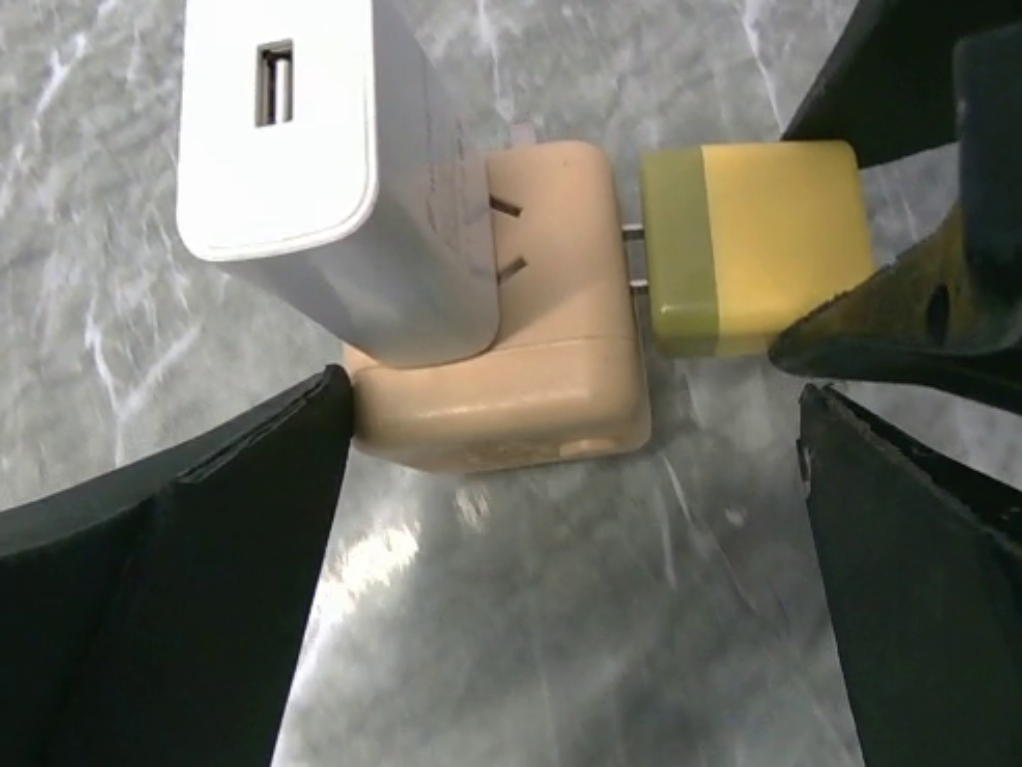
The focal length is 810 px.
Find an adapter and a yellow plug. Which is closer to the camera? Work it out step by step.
Adapter: pixel (330, 168), depth ≈ 9.6 cm
Yellow plug: pixel (759, 235), depth ≈ 16.0 cm
Depths: 9.6 < 16.0
Closer: adapter
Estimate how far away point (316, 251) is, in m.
0.096
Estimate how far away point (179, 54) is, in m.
0.233
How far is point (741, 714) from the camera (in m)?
0.190
